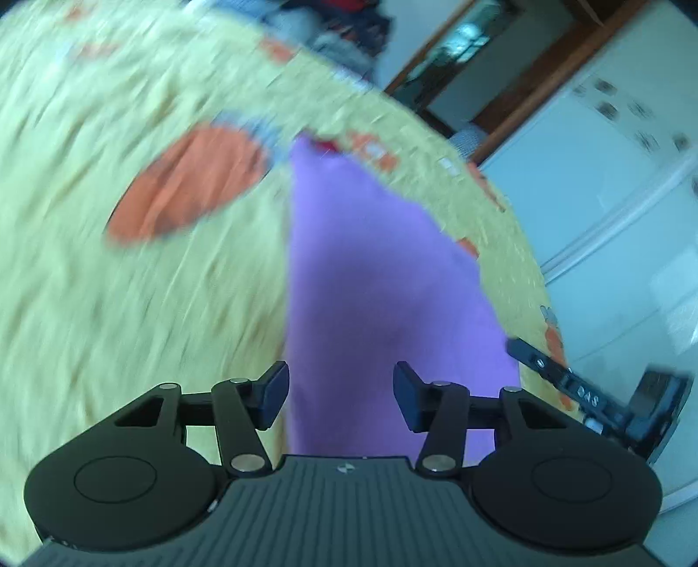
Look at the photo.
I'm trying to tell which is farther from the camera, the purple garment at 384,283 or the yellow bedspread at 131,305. The purple garment.
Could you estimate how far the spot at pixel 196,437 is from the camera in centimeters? About 14.8 centimeters.
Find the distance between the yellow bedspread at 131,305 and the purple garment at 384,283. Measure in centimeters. About 19.7 centimeters.
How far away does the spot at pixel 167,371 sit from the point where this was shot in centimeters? About 15.7 centimeters.
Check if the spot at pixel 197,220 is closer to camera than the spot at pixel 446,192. Yes.
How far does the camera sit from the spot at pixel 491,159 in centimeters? About 141.3 centimeters.
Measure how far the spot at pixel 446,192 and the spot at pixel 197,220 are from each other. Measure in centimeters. About 44.4 centimeters.
